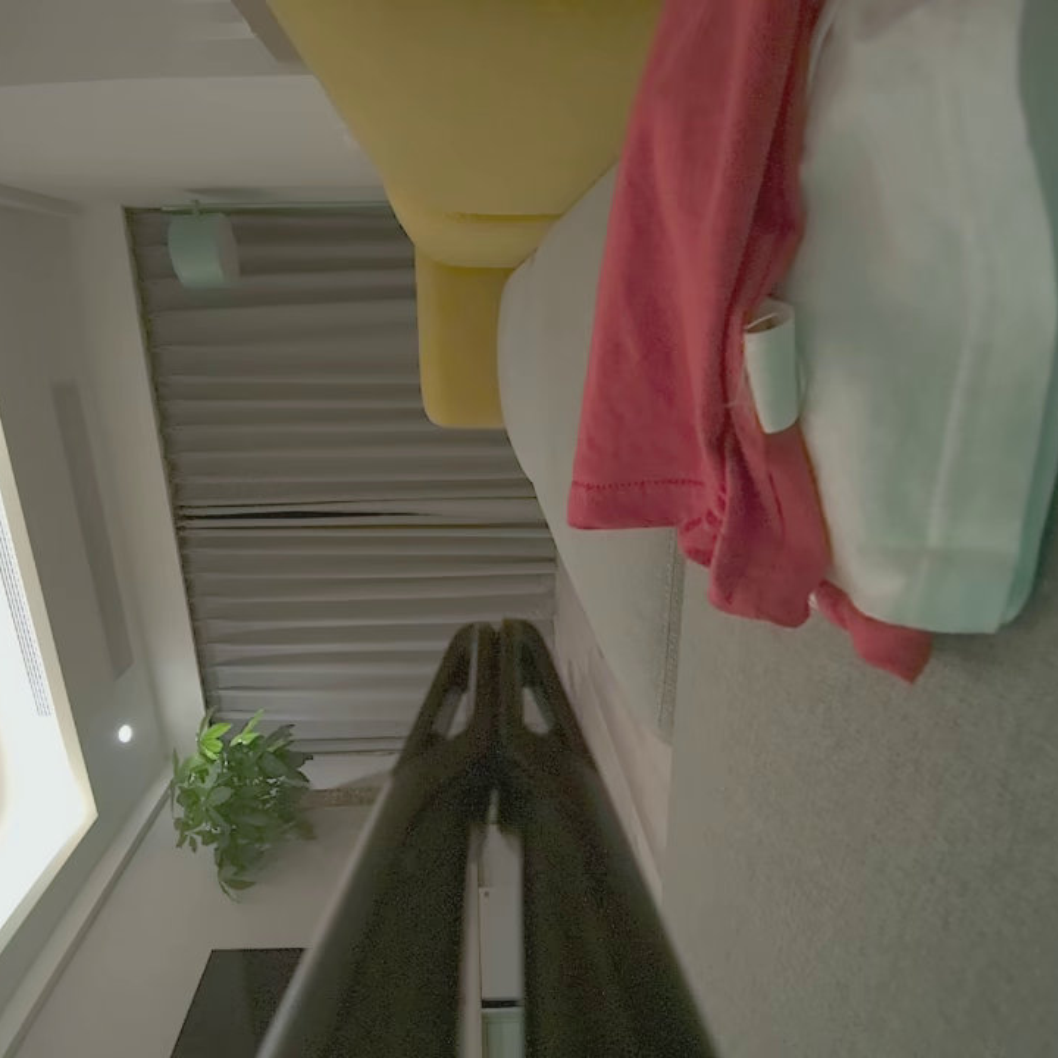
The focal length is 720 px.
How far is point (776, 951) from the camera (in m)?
0.268
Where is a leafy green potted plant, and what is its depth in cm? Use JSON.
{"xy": [241, 794], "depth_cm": 357.8}
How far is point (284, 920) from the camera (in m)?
3.132
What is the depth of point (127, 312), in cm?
329.3
